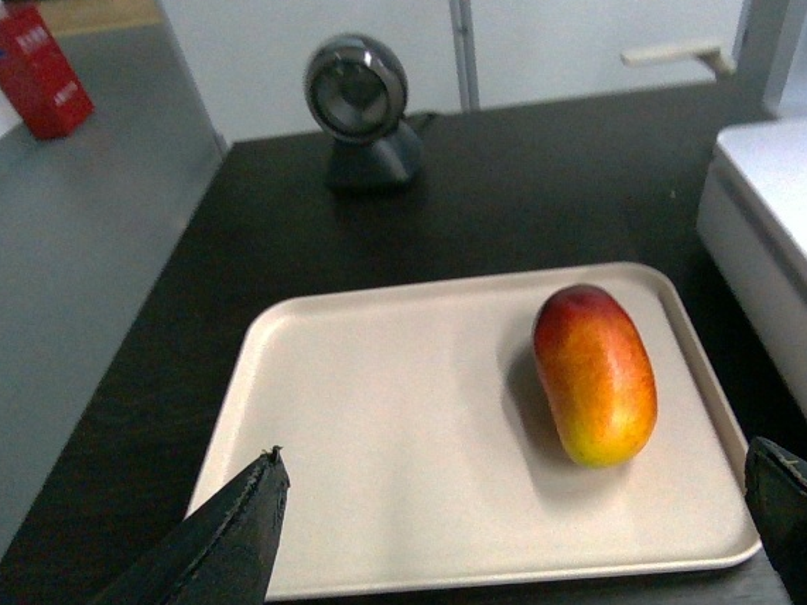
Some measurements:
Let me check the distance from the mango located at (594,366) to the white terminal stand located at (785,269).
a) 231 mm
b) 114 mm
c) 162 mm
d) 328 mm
b
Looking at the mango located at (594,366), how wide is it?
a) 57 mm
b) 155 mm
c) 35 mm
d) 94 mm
a
